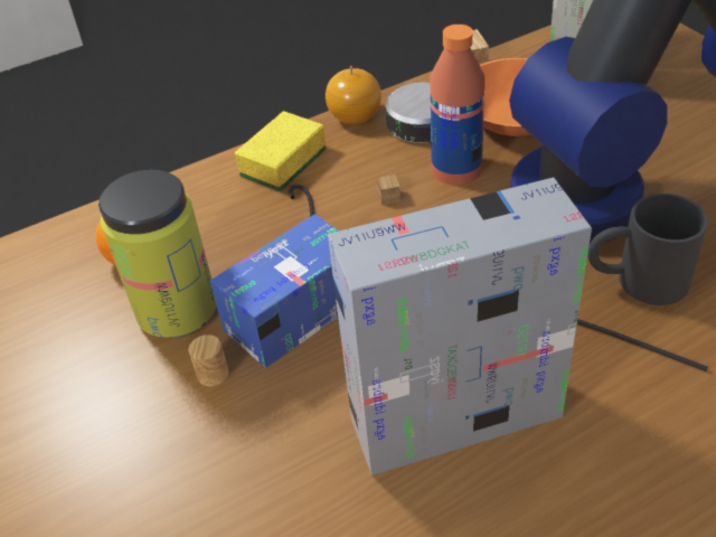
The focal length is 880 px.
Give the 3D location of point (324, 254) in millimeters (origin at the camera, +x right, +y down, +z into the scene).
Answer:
(-30, -13, 816)

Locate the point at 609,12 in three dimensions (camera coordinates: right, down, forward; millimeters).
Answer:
(226, -230, 786)

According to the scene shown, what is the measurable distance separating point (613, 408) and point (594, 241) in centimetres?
16.0

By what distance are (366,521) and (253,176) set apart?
17.80 inches

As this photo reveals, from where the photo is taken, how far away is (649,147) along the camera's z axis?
2.790 feet

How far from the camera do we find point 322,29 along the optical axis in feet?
8.55

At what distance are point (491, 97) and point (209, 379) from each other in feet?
1.71

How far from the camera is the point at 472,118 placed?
3.035 ft

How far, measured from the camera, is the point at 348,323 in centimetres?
62.6

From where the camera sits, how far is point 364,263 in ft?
1.93

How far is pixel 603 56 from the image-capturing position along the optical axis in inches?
31.45

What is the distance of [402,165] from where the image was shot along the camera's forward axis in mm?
1017

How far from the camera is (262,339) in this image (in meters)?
0.79

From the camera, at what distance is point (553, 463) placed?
72.0 cm

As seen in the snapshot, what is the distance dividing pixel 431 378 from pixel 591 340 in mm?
221

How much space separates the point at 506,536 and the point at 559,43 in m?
0.47

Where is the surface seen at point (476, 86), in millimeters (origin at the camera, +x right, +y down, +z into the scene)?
(121, -187, 902)
